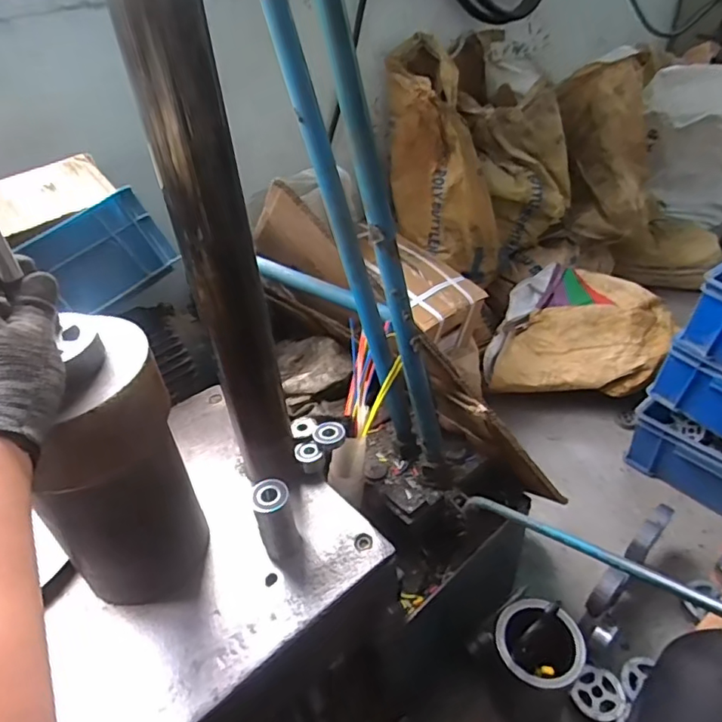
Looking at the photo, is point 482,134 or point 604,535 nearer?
point 604,535

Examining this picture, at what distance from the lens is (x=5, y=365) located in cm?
34.7

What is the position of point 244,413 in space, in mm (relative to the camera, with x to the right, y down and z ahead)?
(-125, 56, 582)

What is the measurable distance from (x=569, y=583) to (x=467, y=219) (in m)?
0.85

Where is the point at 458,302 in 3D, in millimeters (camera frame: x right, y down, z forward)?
(206, -124, 1156)

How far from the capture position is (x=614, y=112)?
142.3 cm

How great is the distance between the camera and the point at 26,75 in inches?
33.10

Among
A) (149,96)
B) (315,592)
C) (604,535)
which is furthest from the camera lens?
(604,535)

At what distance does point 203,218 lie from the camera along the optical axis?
44.7 centimetres

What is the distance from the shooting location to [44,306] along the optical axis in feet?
1.30

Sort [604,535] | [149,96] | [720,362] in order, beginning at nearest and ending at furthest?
[149,96], [720,362], [604,535]

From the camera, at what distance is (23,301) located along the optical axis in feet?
1.28

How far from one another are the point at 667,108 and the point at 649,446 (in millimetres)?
1089

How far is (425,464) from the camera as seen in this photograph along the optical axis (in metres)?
0.74

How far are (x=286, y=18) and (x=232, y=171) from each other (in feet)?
0.58

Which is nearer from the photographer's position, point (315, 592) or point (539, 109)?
point (315, 592)

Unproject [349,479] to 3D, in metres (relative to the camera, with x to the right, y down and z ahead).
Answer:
(-0.016, 0.157, 0.723)

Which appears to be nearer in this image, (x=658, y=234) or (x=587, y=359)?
(x=587, y=359)

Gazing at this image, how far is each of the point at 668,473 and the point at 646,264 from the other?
2.778 ft

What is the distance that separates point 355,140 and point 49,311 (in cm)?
30.5

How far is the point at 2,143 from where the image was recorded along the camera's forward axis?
2.854 feet

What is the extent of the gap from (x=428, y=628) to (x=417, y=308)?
59.6cm

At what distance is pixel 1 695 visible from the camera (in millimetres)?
229
